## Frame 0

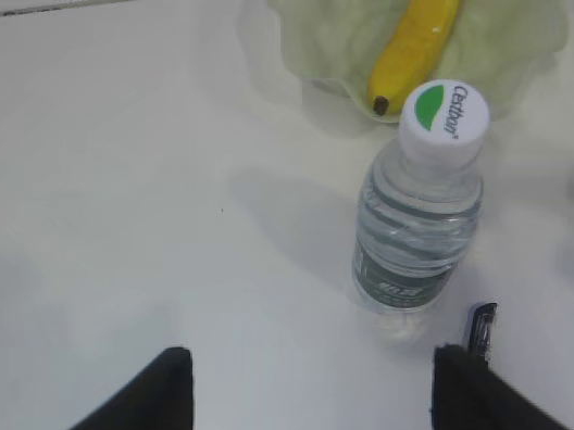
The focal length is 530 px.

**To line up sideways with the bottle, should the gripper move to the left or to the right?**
right

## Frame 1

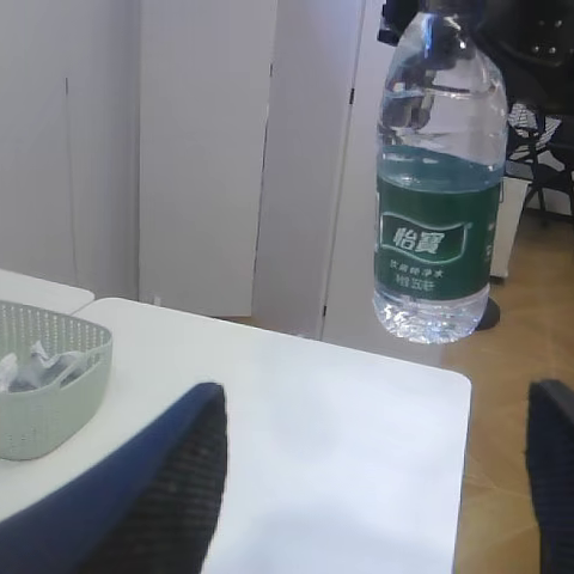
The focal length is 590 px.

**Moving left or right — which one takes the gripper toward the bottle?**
right

